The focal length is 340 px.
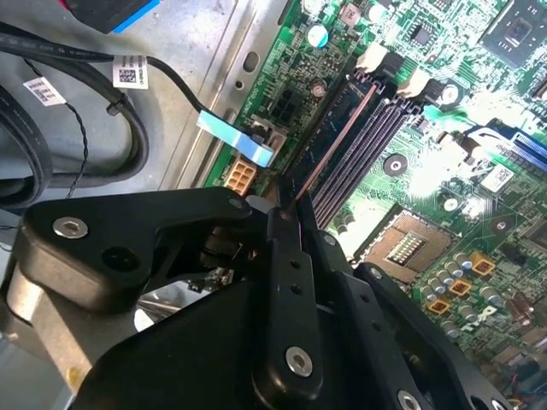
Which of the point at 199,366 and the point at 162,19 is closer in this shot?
the point at 199,366

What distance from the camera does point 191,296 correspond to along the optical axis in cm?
22.7

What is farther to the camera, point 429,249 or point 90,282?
point 429,249

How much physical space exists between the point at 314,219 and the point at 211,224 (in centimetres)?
4.8

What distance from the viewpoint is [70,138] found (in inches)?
6.92

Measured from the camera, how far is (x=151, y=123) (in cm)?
17.1

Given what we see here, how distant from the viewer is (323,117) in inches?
5.73

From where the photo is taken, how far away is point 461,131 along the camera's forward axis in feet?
0.52

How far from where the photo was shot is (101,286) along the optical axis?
0.205 feet

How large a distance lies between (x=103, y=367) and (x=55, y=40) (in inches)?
6.14

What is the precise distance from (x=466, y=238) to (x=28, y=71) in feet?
0.79

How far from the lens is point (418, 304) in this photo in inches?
8.54

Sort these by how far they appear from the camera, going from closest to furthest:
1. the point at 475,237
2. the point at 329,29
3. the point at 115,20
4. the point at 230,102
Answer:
the point at 115,20, the point at 329,29, the point at 230,102, the point at 475,237

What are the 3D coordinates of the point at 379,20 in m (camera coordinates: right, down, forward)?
(0.043, -0.074, 0.134)

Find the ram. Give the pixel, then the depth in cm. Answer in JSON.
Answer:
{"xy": [333, 128], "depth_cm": 13.6}

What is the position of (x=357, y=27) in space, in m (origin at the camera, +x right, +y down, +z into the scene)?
(0.035, -0.072, 0.137)

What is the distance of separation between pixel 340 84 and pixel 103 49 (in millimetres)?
108

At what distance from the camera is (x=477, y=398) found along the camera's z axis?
7.6 centimetres

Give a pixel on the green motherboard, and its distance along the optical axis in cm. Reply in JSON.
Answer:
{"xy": [444, 179], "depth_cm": 17.2}
